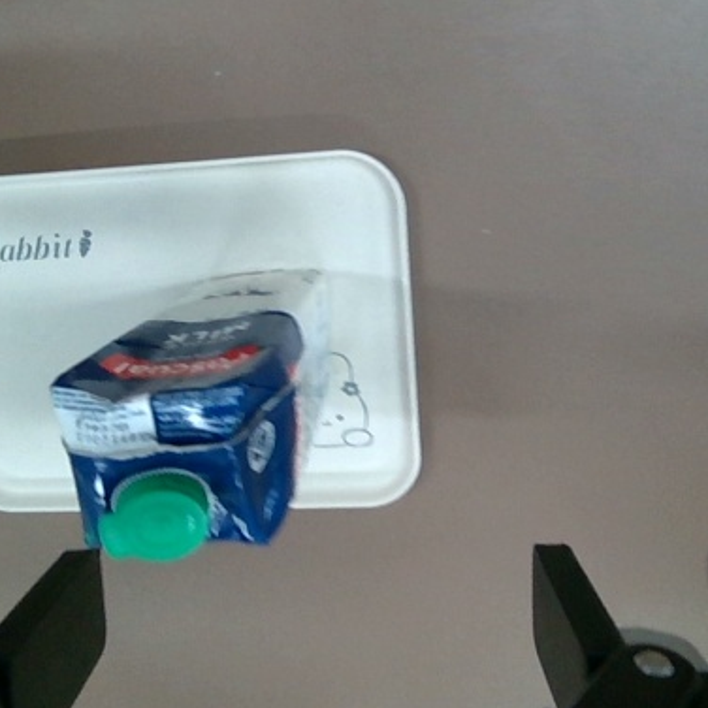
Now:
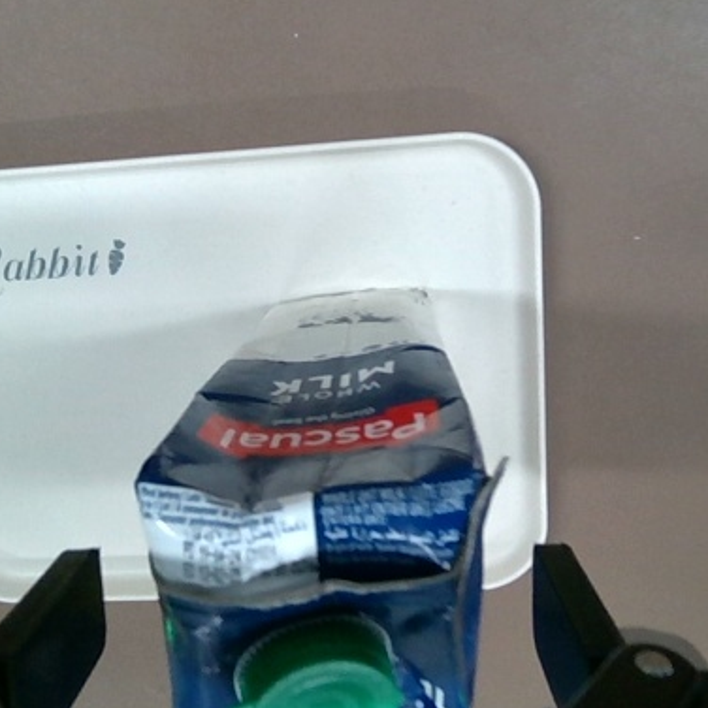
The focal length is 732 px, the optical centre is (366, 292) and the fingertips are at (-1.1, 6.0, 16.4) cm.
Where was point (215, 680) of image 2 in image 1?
[101, 507]
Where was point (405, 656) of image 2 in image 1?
[220, 499]
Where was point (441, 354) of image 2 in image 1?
[287, 318]
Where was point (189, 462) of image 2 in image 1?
[88, 378]
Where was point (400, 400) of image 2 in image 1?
[236, 345]
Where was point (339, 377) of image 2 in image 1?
[212, 332]
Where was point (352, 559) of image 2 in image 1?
[176, 433]
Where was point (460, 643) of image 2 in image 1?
[250, 491]
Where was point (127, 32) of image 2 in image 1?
[89, 71]
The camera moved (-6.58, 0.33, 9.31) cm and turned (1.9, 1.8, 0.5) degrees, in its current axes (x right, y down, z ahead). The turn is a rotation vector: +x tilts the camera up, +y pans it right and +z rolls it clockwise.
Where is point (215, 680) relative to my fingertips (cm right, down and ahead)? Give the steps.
In image 1: (101, 507)
Lens distortion: small
With the camera's turn undone = (101, 507) rotated by (-1.9, -1.8, -0.5) degrees = (74, 539)
Parallax in x = 74 - 215 = -141 px
Pixels from centre = 74 - 366 = -292 px
Depth = (focal length · move right - pixels from centre · move ahead) / parallax = (732 · (-6.58) - (-292) · 9.31) / (-141) = (-4816.56 - (-2718.52)) / (-141) = -2098.04 / (-141) = 14.9 cm
Right of the camera = (x - centre x) · depth / focal length = (215 - 366) · 14.9 / 732 = -3.1 cm
Down from the camera = (y - centre y) · depth / focal length = (680 - 292) · 14.9 / 732 = 7.9 cm
From the fingertips = (right, down, depth) - fingertips = (-3.1, 7.9, 14.9) - (-1.1, 6.0, 16.4) = (-2.0, 1.9, -1.5) cm
Between the fingers? no
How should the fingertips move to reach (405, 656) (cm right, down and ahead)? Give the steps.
In image 1: (220, 499)
Lens distortion: small
With the camera's turn undone = (220, 499) rotated by (-1.9, -1.8, -0.5) degrees = (196, 528)
Parallax in x = 196 - 405 = -209 px
Pixels from centre = 196 - 366 = -170 px
Depth = (focal length · move right - pixels from centre · move ahead) / parallax = (732 · (-6.58) - (-170) · 9.31) / (-209) = (-4816.56 - (-1582.7)) / (-209) = -3233.86 / (-209) = 15.5 cm
Right of the camera = (x - centre x) · depth / focal length = (405 - 366) · 15.5 / 732 = 0.8 cm
Down from the camera = (y - centre y) · depth / focal length = (656 - 292) · 15.5 / 732 = 7.7 cm
From the fingertips = (right, down, depth) - fingertips = (0.8, 7.7, 15.5) - (-1.1, 6.0, 16.4) = (1.9, 1.7, -0.9) cm
Between the fingers? maybe
